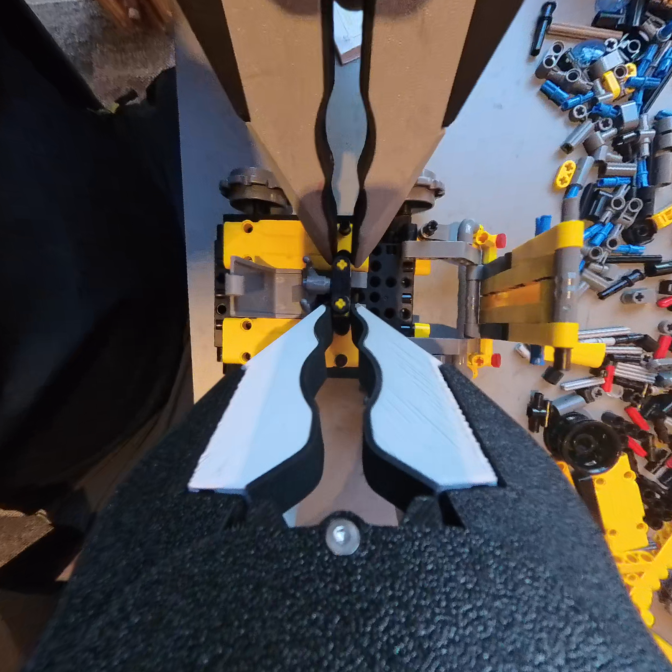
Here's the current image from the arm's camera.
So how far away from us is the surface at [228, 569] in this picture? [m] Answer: 0.048 meters
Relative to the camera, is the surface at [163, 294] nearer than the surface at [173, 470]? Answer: no
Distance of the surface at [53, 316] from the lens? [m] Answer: 0.188 meters
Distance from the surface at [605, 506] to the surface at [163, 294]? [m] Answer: 0.341 meters
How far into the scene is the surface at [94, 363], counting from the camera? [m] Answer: 0.215 meters
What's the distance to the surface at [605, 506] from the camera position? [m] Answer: 0.177 meters
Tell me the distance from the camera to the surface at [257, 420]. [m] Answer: 0.078 meters
